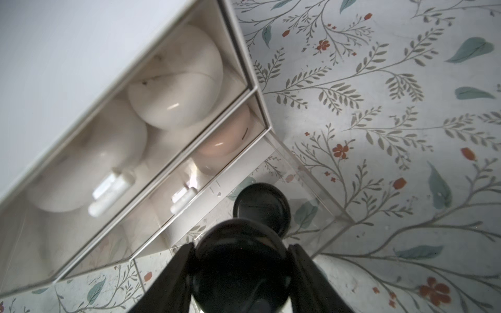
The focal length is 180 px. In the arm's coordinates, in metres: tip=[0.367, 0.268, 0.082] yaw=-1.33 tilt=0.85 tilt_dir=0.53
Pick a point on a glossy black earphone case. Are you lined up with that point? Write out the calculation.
Glossy black earphone case: pixel (238, 276)
Going straight down, the gripper lands at: (244, 253)
Offset right in the image ~ 0.002 m
Offset up in the image ~ -0.007 m
Image right, in the arm's axes = (cos(yaw), sin(yaw)) = (cos(-1.33), sin(-1.33)) = (0.238, -0.971)
Image up, in the arm's axes = (-sin(yaw), cos(yaw)) = (0.971, 0.238)
Move = offset right * image right + offset up * image up = 0.002 * (0.238, -0.971) + (-0.007) * (0.971, 0.238) = (-0.006, -0.004) m
Target = tip + move = (0.367, 0.268) + (-0.006, -0.004) = (0.361, 0.264) m
Length of the move = sqrt((-0.006)**2 + (-0.004)**2) = 0.007 m
Lined up (within 0.02 m)? 0.007 < 0.02, so yes
